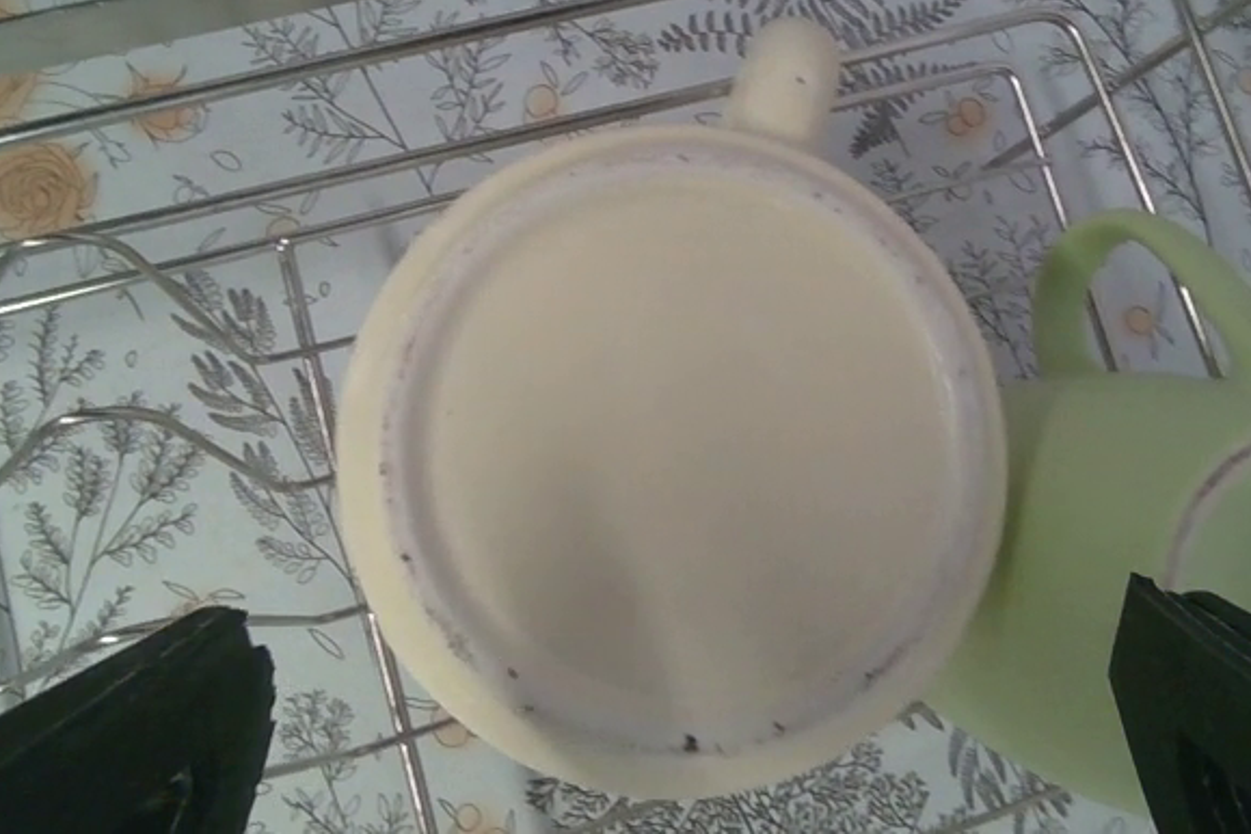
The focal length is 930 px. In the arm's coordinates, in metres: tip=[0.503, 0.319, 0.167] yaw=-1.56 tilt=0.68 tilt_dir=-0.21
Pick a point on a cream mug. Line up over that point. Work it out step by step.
Cream mug: pixel (673, 446)
Where the gripper would land: (670, 619)
Error right in the picture ≈ 0.000 m
Error up in the picture ≈ 0.024 m
Picture right, in the arm's axes = (cos(yaw), sin(yaw)) = (cos(-1.56), sin(-1.56)) = (0.011, -1.000)
Picture up, in the arm's axes = (-sin(yaw), cos(yaw)) = (1.000, 0.011)
Move = error right × picture right + error up × picture up = 0.000 × (0.011, -1.000) + 0.024 × (1.000, 0.011) = (0.024, 0.000) m
Goal = tip + move = (0.503, 0.319) + (0.024, 0.000) = (0.527, 0.319) m
Distance to move = √(0.024² + 0.000²) = 0.024 m
Lined up already (within 0.02 m)? 0.024 ≥ 0.02, so no
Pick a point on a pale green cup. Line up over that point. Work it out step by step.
Pale green cup: pixel (1226, 487)
Where the gripper would land: (670, 619)
Error right in the picture ≈ 0.076 m
Error up in the picture ≈ 0.017 m
Picture right, in the arm's axes = (cos(yaw), sin(yaw)) = (cos(-1.56), sin(-1.56)) = (0.011, -1.000)
Picture up, in the arm's axes = (-sin(yaw), cos(yaw)) = (1.000, 0.011)
Move = error right × picture right + error up × picture up = 0.076 × (0.011, -1.000) + 0.017 × (1.000, 0.011) = (0.018, -0.076) m
Goal = tip + move = (0.503, 0.319) + (0.018, -0.076) = (0.521, 0.243) m
Distance to move = √(0.018² + (-0.076)²) = 0.078 m
Lined up already (within 0.02 m)? 0.078 ≥ 0.02, so no
